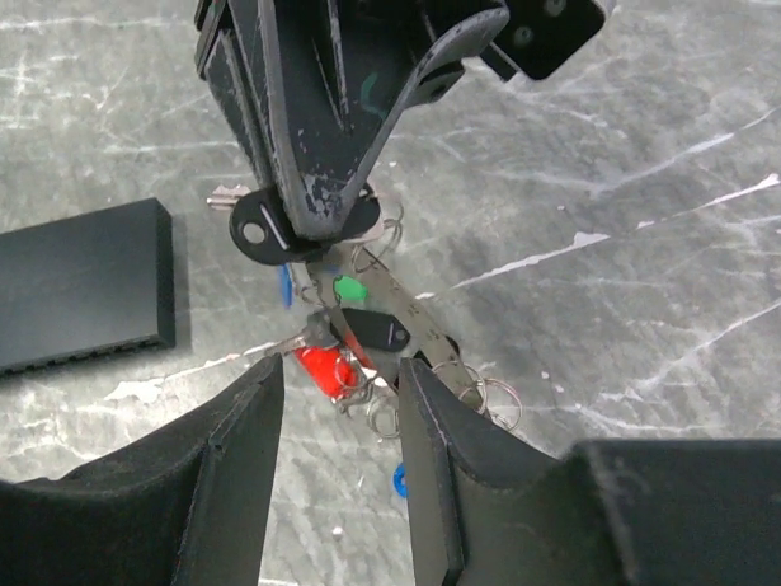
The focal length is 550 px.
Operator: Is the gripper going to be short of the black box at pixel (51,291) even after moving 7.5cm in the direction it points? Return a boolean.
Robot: true
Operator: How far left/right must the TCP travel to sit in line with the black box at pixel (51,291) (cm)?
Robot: left: 19.6cm
